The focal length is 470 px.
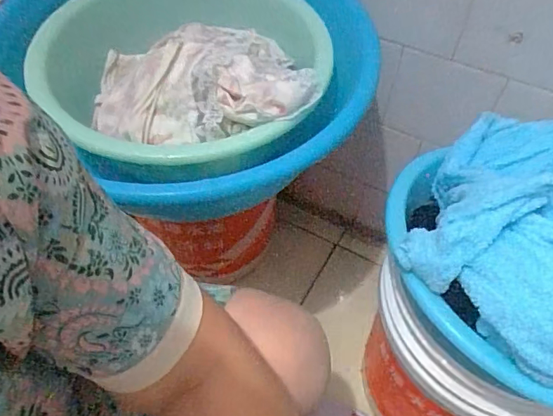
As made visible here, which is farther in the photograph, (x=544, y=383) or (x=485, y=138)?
(x=485, y=138)

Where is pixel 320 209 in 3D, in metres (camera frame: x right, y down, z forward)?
(0.096, 0.004, 1.032)

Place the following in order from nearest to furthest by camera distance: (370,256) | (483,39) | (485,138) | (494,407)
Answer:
(494,407) < (485,138) < (483,39) < (370,256)

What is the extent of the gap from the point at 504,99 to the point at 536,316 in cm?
43.5

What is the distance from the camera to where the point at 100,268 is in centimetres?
25.3

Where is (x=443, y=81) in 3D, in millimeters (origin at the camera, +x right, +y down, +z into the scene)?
(259, -197, 735)

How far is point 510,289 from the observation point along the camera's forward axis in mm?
378

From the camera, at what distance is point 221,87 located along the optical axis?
50.9 cm

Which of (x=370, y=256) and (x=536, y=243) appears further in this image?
(x=370, y=256)

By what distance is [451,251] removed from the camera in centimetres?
41.1

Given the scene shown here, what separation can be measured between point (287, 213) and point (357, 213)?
0.15 m

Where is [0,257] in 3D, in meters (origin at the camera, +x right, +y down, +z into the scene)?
(-0.123, 0.022, 0.211)

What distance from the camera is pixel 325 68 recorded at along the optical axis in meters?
0.62

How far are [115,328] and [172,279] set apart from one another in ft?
0.16

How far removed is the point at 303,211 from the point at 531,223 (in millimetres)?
665

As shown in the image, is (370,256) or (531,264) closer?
(531,264)

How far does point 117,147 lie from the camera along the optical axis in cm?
48.3

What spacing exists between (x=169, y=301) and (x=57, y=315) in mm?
67

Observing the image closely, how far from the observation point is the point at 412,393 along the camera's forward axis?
0.63 metres

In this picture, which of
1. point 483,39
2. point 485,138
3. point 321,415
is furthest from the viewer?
point 321,415

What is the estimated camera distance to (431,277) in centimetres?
43.2

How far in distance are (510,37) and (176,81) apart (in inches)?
17.60

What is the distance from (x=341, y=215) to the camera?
1.02 metres
